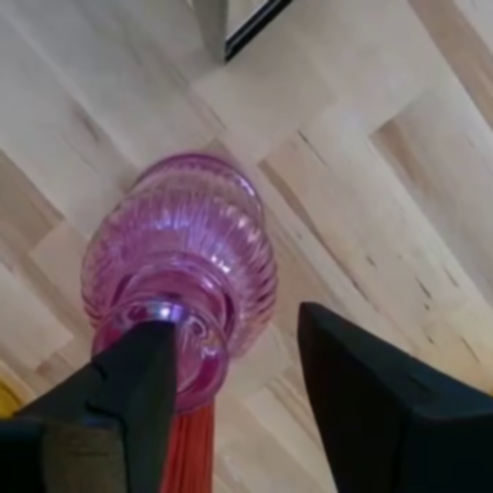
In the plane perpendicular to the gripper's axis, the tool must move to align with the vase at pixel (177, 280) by 0.016 m to the left and 0.008 m up.
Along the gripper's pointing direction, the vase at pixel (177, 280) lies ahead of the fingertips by 0.006 m.
